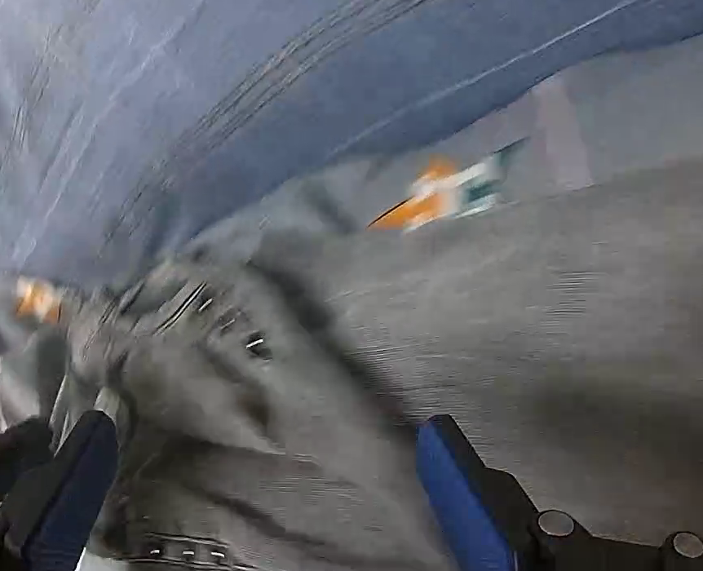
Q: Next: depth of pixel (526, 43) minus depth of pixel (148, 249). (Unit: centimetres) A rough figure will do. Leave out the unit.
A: -21
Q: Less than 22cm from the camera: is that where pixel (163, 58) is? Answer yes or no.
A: no
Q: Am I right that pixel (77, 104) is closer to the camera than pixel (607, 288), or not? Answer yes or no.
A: no
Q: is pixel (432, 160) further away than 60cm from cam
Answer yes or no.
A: no
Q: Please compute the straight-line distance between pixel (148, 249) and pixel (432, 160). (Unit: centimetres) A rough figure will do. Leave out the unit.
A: 32
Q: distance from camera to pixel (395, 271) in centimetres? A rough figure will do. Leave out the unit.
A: 29
